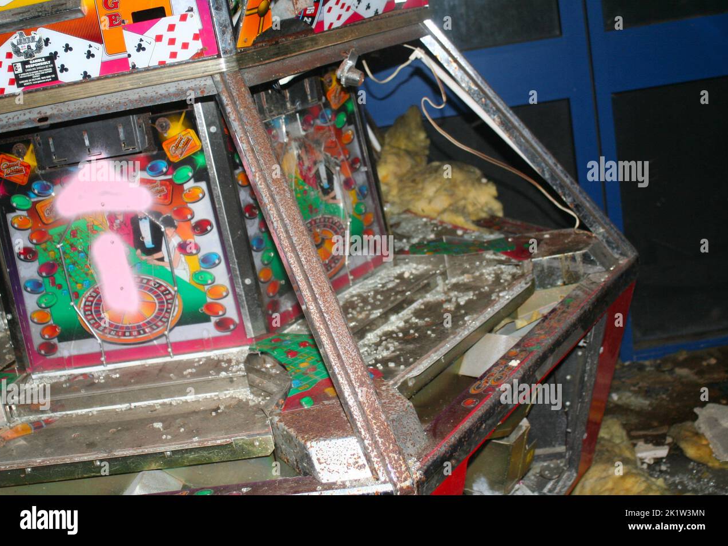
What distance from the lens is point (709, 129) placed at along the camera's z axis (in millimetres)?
2804

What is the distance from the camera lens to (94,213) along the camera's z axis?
1.71 m

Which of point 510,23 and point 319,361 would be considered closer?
point 319,361

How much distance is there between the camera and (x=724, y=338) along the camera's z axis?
3082 mm

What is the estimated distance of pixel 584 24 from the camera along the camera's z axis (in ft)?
8.87

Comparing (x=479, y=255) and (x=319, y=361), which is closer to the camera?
(x=319, y=361)

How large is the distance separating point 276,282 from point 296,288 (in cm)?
53

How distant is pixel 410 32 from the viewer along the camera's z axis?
192 centimetres

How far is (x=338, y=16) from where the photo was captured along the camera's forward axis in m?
1.70

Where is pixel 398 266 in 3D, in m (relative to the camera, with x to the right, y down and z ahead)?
(0.11, -0.02, 2.18)

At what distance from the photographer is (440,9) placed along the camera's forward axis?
2823 mm

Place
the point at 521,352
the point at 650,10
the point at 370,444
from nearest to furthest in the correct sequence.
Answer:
1. the point at 370,444
2. the point at 521,352
3. the point at 650,10

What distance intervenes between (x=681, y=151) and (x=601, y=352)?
1289mm

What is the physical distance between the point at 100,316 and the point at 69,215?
0.91 ft

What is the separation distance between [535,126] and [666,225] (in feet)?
2.39

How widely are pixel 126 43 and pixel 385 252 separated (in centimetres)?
107

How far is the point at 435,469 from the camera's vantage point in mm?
1275

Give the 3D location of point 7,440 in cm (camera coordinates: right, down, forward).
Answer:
(-84, 39, 158)

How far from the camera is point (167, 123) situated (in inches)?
64.1

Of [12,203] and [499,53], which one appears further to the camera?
[499,53]

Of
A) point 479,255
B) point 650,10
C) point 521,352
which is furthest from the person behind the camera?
point 650,10

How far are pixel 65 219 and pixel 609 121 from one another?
85.2 inches

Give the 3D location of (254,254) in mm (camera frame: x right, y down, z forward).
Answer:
(-287, -49, 1765)
